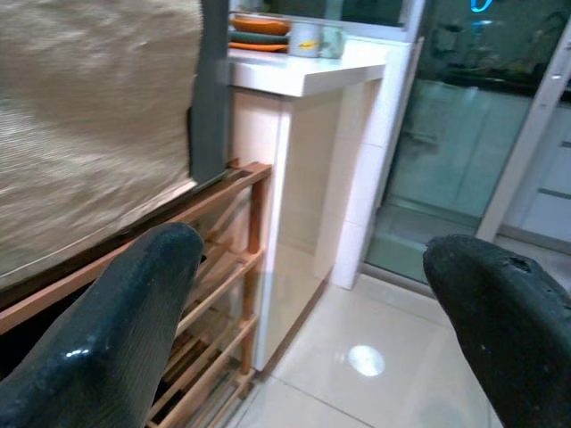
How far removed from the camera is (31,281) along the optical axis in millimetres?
323

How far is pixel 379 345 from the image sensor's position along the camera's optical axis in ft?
3.714

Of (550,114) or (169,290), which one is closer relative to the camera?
(169,290)

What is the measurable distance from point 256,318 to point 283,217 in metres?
0.258

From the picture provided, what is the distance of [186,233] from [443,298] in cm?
6.8

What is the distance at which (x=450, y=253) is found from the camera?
0.289 feet

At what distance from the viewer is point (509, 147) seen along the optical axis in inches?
43.25

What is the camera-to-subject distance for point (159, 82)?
1.234ft

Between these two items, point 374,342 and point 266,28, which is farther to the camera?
point 374,342

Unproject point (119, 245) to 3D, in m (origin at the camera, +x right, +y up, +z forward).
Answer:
(-0.182, -0.039, 0.398)

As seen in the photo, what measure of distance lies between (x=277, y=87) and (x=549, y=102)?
863 mm

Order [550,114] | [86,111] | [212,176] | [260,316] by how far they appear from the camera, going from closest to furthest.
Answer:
1. [86,111]
2. [212,176]
3. [260,316]
4. [550,114]

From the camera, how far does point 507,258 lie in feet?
0.249

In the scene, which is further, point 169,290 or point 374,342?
point 374,342

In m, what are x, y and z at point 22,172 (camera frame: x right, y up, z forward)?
(-0.204, 0.030, 0.282)

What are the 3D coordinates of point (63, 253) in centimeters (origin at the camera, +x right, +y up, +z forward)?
(-20.3, -4.0, 33.3)

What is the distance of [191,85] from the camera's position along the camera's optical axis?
420 mm

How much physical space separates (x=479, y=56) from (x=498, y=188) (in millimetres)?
403

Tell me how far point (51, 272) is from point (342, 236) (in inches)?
39.66

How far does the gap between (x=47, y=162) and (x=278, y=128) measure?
1.309 feet

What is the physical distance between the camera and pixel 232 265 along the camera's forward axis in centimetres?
71.5

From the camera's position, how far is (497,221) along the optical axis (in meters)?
1.171

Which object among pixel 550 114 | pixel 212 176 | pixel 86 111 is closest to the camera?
pixel 86 111
